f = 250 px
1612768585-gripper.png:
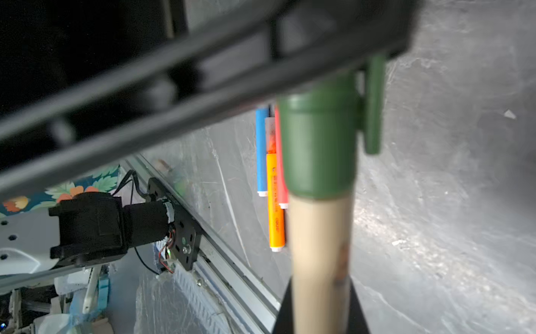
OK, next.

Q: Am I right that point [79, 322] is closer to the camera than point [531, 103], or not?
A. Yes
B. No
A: B. No
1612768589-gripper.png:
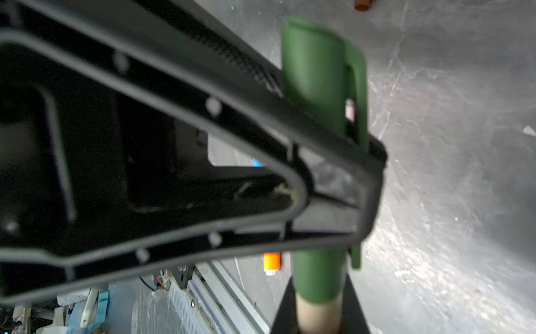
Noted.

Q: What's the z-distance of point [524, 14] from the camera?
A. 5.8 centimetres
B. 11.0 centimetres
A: B. 11.0 centimetres
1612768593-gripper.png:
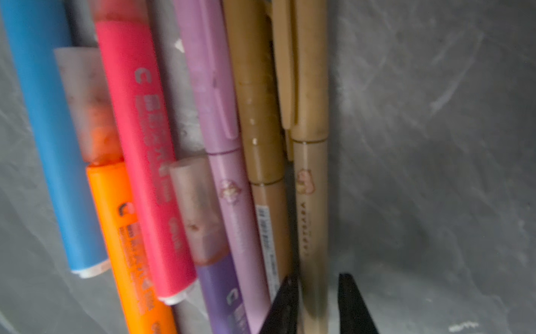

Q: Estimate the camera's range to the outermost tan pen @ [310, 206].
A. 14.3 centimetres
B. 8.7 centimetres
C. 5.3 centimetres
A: B. 8.7 centimetres
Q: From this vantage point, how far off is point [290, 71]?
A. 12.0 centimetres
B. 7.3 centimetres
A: B. 7.3 centimetres
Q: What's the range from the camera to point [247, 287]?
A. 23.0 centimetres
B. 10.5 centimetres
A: B. 10.5 centimetres
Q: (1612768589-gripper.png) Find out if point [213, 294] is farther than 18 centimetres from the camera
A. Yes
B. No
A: A. Yes
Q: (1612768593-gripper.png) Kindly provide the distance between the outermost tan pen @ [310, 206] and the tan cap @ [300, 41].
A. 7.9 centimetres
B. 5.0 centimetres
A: B. 5.0 centimetres
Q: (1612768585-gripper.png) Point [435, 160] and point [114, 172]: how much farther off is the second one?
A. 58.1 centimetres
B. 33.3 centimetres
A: A. 58.1 centimetres
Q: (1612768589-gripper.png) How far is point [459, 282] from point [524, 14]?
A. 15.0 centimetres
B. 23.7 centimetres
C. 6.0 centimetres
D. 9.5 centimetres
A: A. 15.0 centimetres
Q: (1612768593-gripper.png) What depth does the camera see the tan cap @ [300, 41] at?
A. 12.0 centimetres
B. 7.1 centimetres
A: B. 7.1 centimetres
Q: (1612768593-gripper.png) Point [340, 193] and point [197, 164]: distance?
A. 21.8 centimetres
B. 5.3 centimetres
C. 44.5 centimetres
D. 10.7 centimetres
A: B. 5.3 centimetres
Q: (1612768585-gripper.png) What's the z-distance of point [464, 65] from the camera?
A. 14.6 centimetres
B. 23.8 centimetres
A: A. 14.6 centimetres
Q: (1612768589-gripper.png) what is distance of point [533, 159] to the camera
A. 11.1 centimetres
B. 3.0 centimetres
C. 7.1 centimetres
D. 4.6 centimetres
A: A. 11.1 centimetres
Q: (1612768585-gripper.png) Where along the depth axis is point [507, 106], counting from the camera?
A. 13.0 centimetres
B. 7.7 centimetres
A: A. 13.0 centimetres
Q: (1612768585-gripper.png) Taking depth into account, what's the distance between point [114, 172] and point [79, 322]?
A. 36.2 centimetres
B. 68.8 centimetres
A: A. 36.2 centimetres
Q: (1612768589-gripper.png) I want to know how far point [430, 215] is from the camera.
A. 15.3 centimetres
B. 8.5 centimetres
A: A. 15.3 centimetres
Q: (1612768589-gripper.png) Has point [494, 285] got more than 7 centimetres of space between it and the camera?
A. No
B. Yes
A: B. Yes
